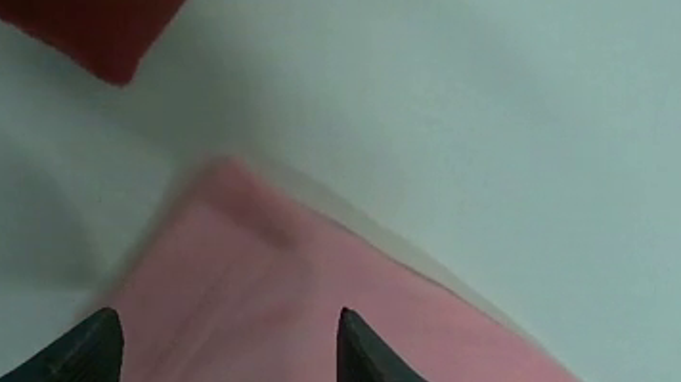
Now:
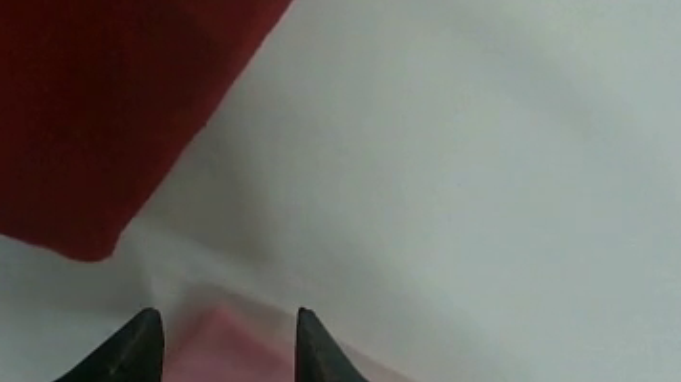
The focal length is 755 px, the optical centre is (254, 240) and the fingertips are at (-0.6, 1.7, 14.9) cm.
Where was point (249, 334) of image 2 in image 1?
[259, 185]
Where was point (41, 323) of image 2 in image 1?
[56, 158]
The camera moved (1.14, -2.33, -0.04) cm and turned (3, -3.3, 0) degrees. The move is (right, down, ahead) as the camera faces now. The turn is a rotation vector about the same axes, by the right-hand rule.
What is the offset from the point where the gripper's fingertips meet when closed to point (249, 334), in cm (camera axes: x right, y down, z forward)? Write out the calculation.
In image 1: (259, 185)
Lens distortion: small
Without the rotation = (259, 185) rotated by (-3, 3.3, 0) degrees = (302, 225)
Disparity in y = 225 − 334 = -109 px
Pixels from centre = 225 − 240 = -15 px
Depth = (focal length × move down − pixels from centre × move ahead) / disparity = (755 × (-2.33) − (-15) × (-0.04)) / (-109) = (-1759.15 − 0.6) / (-109) = -1759.75 / (-109) = 16.1 cm
Right of the camera = (x − centre x) × depth / focal length = (249 − 254) × 16.1 / 755 = -0.1 cm
Down from the camera = (y − centre y) × depth / focal length = (334 − 240) × 16.1 / 755 = 2.0 cm
From the fingertips = (right, down, depth) − fingertips = (-0.1, 2.0, 16.1) − (-0.6, 1.7, 14.9) = (0.5, 0.3, 1.2) cm
Between the fingers? maybe
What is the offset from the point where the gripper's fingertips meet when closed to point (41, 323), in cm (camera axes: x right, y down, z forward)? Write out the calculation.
In image 1: (56, 158)
Lens distortion: small
Without the rotation = (56, 158) rotated by (-3, 3.3, 0) degrees = (103, 199)
Disparity in y = 199 − 323 = -124 px
Pixels from centre = 199 − 240 = -41 px
Depth = (focal length × move down − pixels from centre × move ahead) / disparity = (755 × (-2.33) − (-41) × (-0.04)) / (-124) = (-1759.15 − 1.64) / (-124) = -1760.79 / (-124) = 14.2 cm
Right of the camera = (x − centre x) × depth / focal length = (41 − 254) × 14.2 / 755 = -4.0 cm
Down from the camera = (y − centre y) × depth / focal length = (323 − 240) × 14.2 / 755 = 1.6 cm
From the fingertips = (right, down, depth) − fingertips = (-4.0, 1.6, 14.2) − (-0.6, 1.7, 14.9) = (-3.4, -0.1, -0.7) cm
Between the fingers? maybe
